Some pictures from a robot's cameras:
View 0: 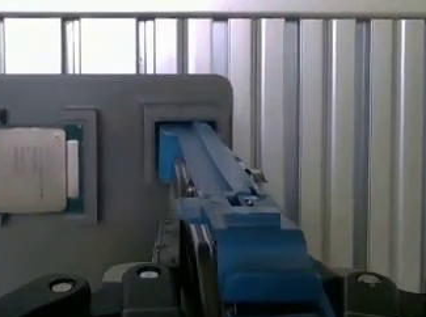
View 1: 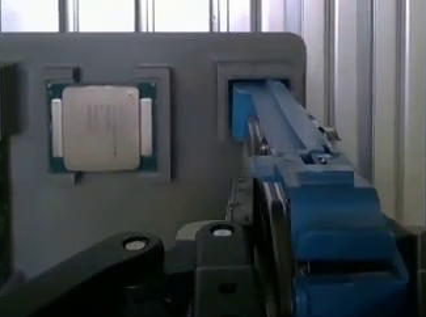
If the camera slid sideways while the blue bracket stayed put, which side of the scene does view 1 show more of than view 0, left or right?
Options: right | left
left
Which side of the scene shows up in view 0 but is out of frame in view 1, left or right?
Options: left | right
right
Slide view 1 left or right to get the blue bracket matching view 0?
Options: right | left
left
